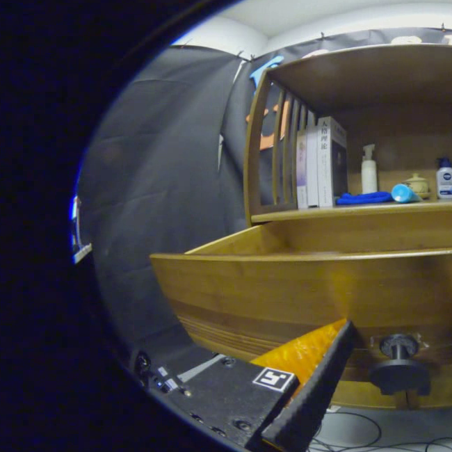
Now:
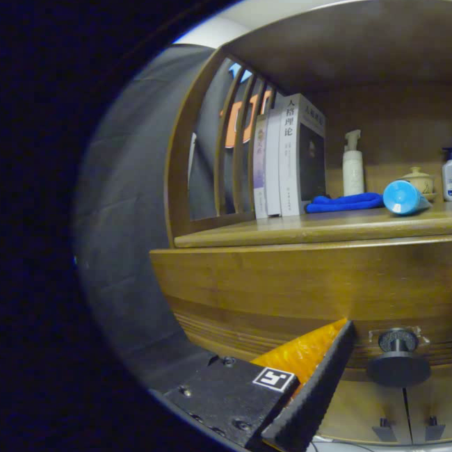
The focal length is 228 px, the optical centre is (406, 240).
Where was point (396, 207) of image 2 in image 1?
[398, 198]
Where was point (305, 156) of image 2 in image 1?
[335, 164]
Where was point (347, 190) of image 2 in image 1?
[364, 189]
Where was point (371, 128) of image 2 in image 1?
[383, 141]
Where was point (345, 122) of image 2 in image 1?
[363, 135]
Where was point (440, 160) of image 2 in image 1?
[434, 168]
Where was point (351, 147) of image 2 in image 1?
[368, 157]
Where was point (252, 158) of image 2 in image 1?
[295, 164]
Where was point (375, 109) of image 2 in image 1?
[385, 127]
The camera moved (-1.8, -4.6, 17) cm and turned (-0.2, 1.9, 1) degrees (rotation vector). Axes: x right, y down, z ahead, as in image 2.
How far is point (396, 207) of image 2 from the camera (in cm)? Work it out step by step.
Match in image 1: (398, 198)
Lens distortion: too large to triangulate
Depth ~ 19.3 cm
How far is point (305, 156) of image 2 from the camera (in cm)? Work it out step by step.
Match in image 1: (335, 164)
Lens distortion: too large to triangulate
Depth ~ 37.5 cm
